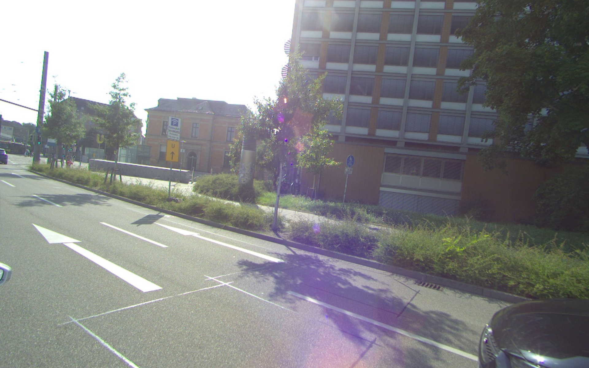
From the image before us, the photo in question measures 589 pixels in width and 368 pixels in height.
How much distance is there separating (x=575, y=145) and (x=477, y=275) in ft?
25.2

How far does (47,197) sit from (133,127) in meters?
5.80

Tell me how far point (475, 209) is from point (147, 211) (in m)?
20.1

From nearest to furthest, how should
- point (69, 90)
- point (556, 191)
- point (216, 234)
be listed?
point (216, 234)
point (556, 191)
point (69, 90)

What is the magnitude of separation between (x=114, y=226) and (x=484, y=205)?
22.6m

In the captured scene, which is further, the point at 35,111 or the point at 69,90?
the point at 35,111

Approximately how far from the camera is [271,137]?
9.71 metres

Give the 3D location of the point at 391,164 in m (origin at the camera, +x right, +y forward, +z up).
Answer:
(7.46, 23.63, 2.05)

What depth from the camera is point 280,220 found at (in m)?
10.2

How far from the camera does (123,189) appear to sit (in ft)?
47.4

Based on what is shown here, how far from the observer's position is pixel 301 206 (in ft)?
55.0

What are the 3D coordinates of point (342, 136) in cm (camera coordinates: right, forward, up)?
(557, 3604, 643)

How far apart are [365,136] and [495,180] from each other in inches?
634

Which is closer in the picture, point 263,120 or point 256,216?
point 263,120

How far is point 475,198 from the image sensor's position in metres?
21.1

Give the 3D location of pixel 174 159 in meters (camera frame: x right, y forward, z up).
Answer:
(-5.28, 13.16, 1.35)

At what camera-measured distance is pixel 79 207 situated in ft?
33.1

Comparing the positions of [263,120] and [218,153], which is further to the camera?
[218,153]

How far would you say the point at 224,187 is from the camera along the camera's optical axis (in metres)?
19.0

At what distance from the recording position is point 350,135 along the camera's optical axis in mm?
35853

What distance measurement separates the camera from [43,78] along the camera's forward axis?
28.7 meters

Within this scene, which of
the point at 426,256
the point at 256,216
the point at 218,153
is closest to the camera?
the point at 426,256

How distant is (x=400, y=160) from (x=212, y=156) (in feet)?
120
